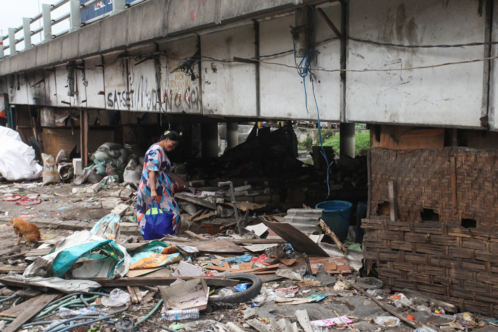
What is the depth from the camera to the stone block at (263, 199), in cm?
939.8
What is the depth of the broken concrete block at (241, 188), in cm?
996.5
